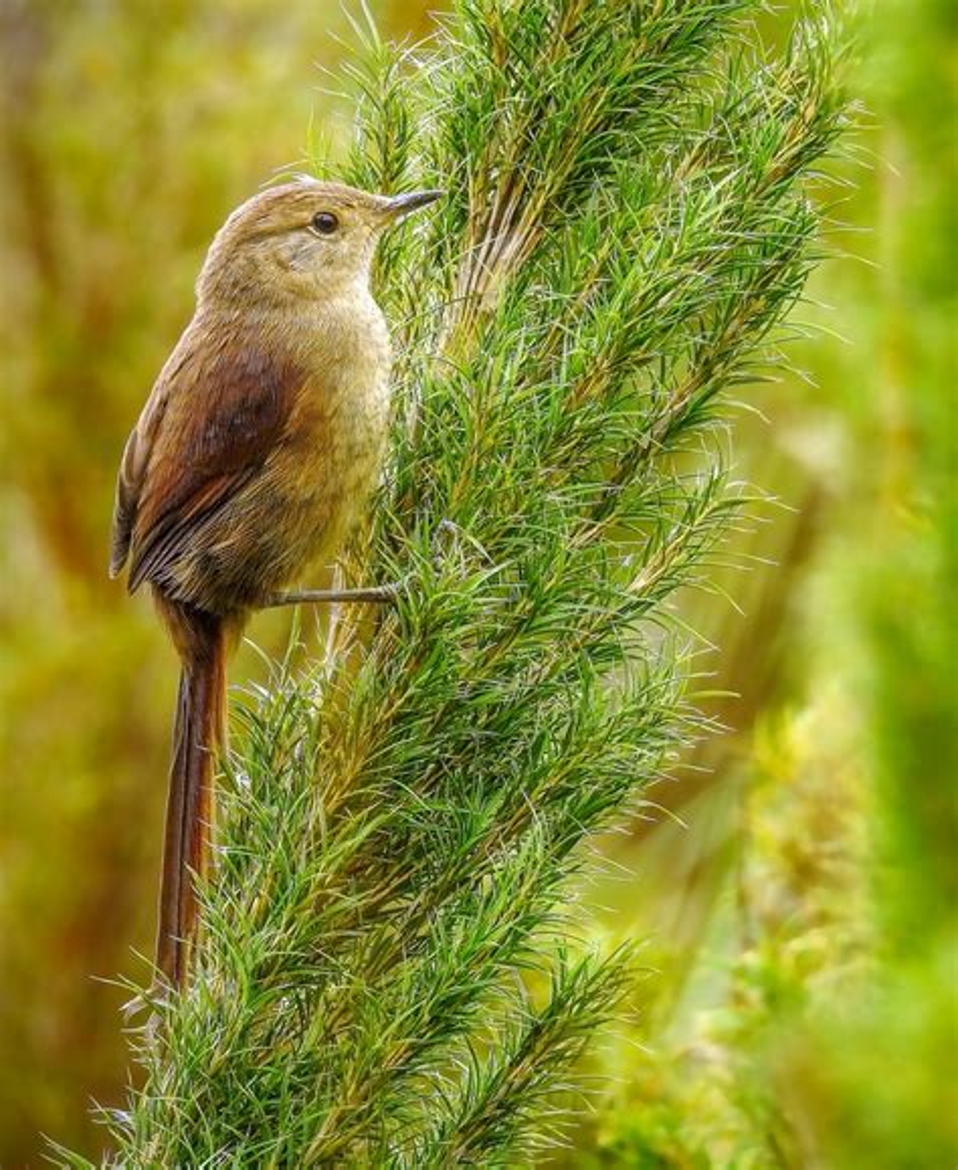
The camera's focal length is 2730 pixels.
Input: Teleop here, how wide is the bird at (255, 467) so I can set the jaws? Answer in a sentence.
Output: It's about 4.7 centimeters across.
Input: how big is the bird at (255, 467) lengthwise
Tell me briefly.
Output: close to 15.4 centimeters
